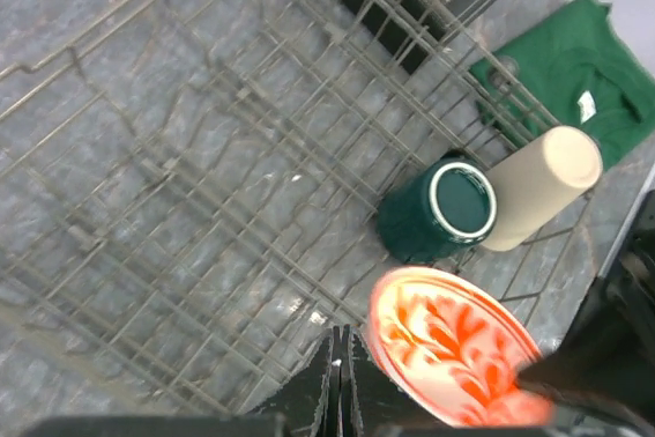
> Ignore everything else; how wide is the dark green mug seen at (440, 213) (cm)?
7.5 cm
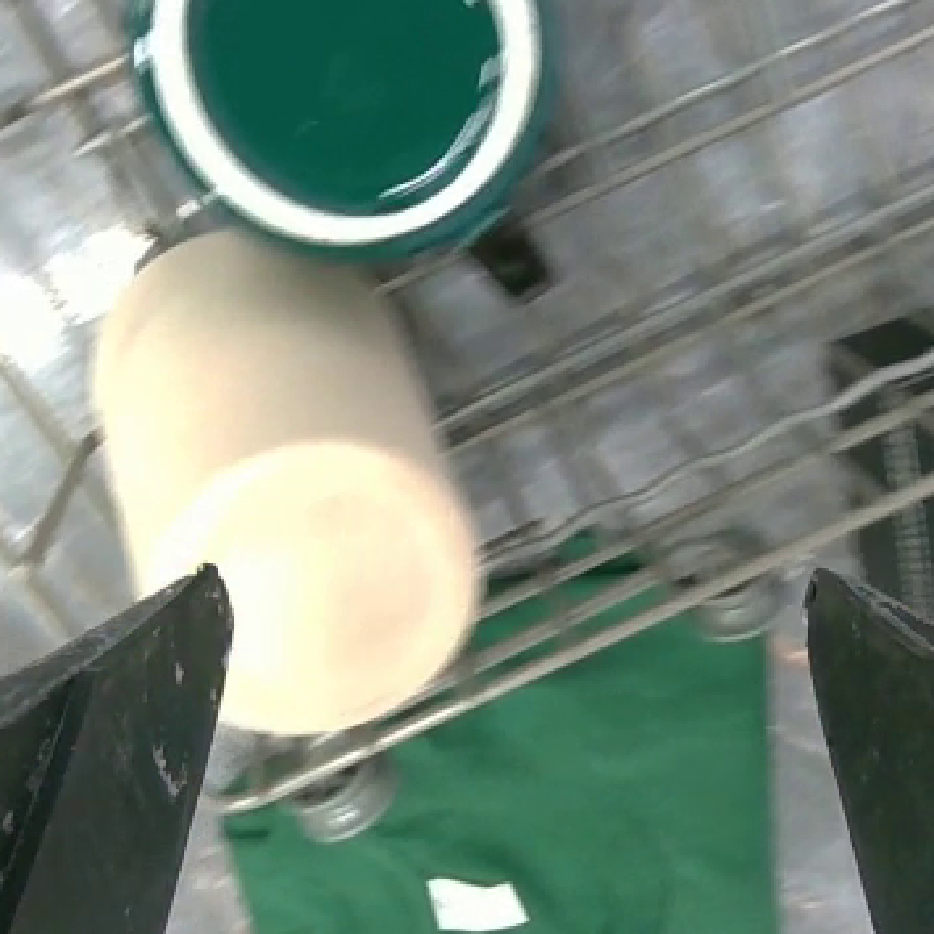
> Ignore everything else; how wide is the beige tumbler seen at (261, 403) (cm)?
6.2 cm
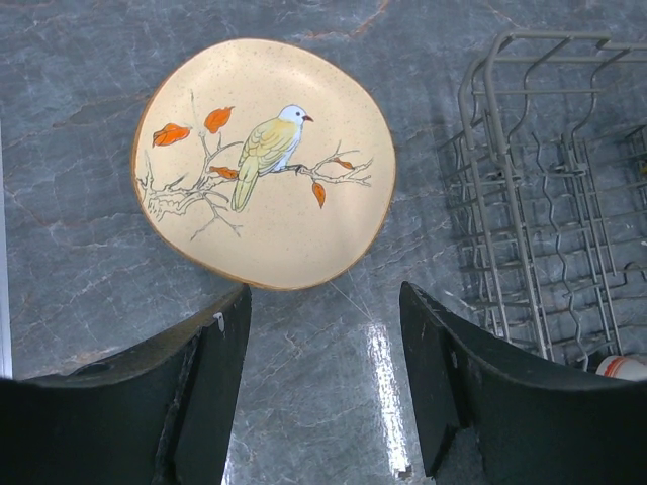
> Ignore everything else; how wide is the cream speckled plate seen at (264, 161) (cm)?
19.7 cm
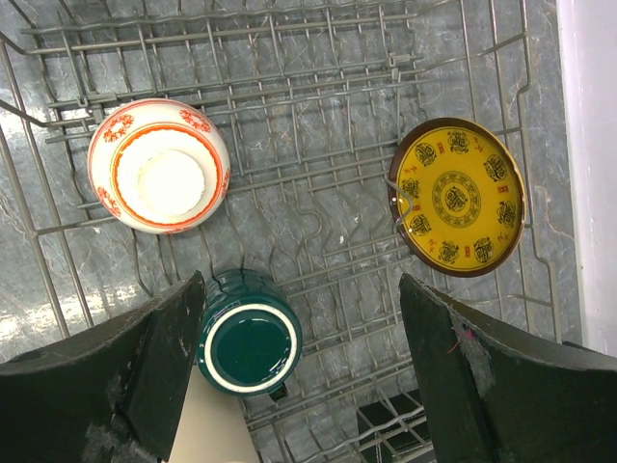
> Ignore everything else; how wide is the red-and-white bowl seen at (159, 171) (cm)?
10.4 cm
